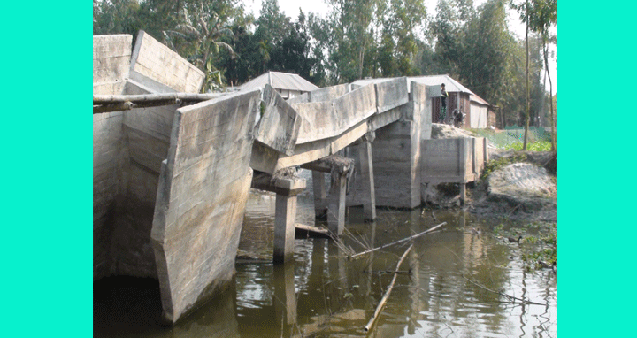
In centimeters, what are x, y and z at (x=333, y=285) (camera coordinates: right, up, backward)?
(22, -175, -752)

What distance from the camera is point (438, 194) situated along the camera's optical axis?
14.9 m

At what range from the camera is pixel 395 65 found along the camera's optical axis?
35.9 metres

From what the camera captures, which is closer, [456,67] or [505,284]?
[505,284]

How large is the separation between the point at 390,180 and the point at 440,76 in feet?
50.0

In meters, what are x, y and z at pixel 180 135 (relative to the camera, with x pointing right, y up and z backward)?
(-1.35, 0.33, -4.90)

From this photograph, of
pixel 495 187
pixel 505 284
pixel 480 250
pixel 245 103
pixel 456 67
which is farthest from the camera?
pixel 456 67

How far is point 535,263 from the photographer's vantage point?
27.7 feet

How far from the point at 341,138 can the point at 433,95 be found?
18.1 ft

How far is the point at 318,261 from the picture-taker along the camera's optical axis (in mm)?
8898

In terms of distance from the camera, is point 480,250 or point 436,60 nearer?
point 480,250

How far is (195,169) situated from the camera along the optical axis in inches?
213

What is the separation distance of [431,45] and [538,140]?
823 inches

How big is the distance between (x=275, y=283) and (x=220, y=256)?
132 cm

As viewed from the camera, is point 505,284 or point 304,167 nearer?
point 505,284

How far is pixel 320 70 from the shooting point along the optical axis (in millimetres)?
37844

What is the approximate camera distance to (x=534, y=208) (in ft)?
42.5

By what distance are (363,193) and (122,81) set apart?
730cm

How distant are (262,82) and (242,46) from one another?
35.3 ft

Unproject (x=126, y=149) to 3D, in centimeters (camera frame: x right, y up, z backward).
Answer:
(-272, 28, -709)

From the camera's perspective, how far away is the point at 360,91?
35.9 feet

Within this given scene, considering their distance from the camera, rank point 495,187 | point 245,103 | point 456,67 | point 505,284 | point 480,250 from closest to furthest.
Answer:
point 245,103 < point 505,284 < point 480,250 < point 495,187 < point 456,67

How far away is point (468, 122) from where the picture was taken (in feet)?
96.3
